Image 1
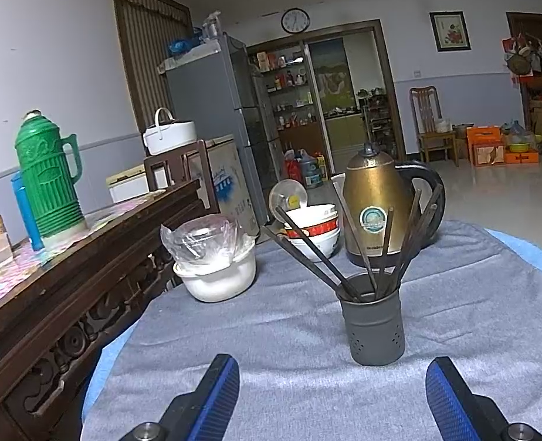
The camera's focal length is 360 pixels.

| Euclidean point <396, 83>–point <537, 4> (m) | 2.54 |
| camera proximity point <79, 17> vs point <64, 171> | point <64, 171> |
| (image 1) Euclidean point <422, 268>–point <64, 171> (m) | 0.82 |
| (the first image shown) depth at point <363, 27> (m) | 4.16 |
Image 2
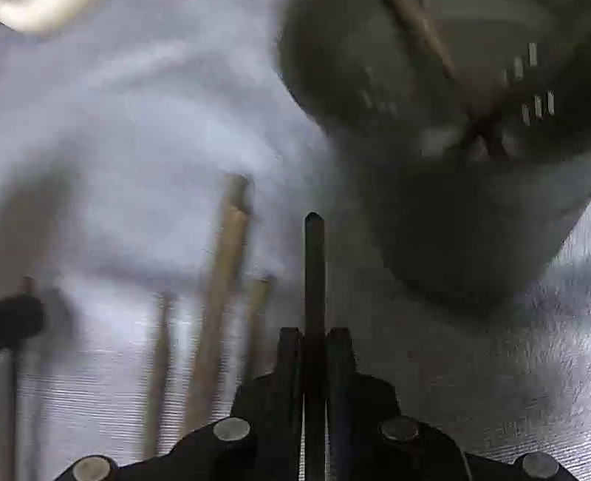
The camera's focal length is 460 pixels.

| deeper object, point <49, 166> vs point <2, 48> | point <2, 48> |
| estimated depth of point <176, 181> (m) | 0.21 |
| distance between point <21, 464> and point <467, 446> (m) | 0.20 |
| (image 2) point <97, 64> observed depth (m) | 0.27 |
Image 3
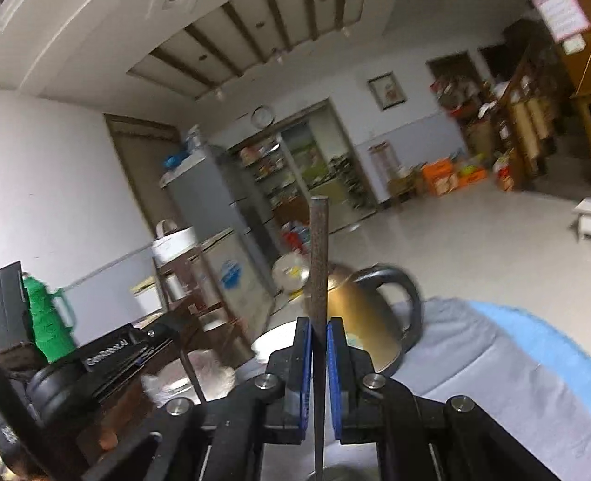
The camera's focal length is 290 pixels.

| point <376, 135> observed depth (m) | 4.21 |
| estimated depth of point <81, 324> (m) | 1.33 |
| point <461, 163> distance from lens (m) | 3.64 |
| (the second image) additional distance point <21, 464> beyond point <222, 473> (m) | 0.10 |
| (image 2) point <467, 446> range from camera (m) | 0.13 |
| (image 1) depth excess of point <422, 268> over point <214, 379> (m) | 0.52 |
